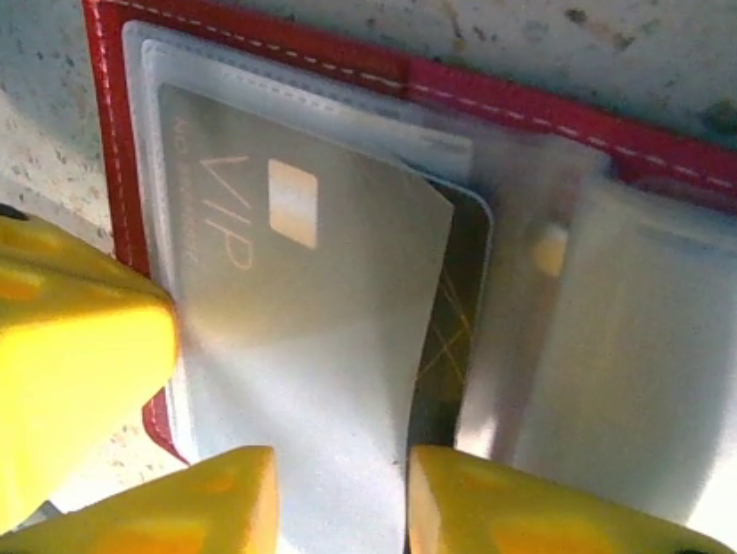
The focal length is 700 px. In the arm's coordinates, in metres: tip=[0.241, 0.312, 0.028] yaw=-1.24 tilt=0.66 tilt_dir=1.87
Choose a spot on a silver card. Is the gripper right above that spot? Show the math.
Silver card: at (292, 323)
Spot straight below the gripper: (377, 447)
Gap right in the image ≈ -0.015 m
Gap up in the image ≈ 0.015 m
Image right, in the arm's axes = (cos(yaw), sin(yaw)) = (cos(-1.24), sin(-1.24)) = (0.325, -0.946)
Image up, in the arm's axes = (-sin(yaw), cos(yaw)) = (0.946, 0.325)
Move = gap right × image right + gap up × image up = -0.015 × (0.325, -0.946) + 0.015 × (0.946, 0.325) = (0.009, 0.019) m
Target = tip + move = (0.241, 0.312) + (0.009, 0.019) = (0.250, 0.331) m
Length of the move = √(0.009² + 0.019²) = 0.021 m
Lined up (within 0.02 m)? 0.021 ≥ 0.02, so no
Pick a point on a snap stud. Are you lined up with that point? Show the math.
Snap stud: at (545, 248)
Spot straight below the gripper: (377, 447)
Gap right in the image ≈ 0.020 m
Gap up in the image ≈ 0.037 m
Image right, in the arm's axes = (cos(yaw), sin(yaw)) = (cos(-1.24), sin(-1.24)) = (0.325, -0.946)
Image up, in the arm's axes = (-sin(yaw), cos(yaw)) = (0.946, 0.325)
Move = gap right × image right + gap up × image up = 0.020 × (0.325, -0.946) + 0.037 × (0.946, 0.325) = (0.042, -0.007) m
Target = tip + move = (0.241, 0.312) + (0.042, -0.007) = (0.283, 0.305) m
Length of the move = √(0.042² + (-0.007)²) = 0.043 m
Lined up (within 0.02 m)? 0.043 ≥ 0.02, so no
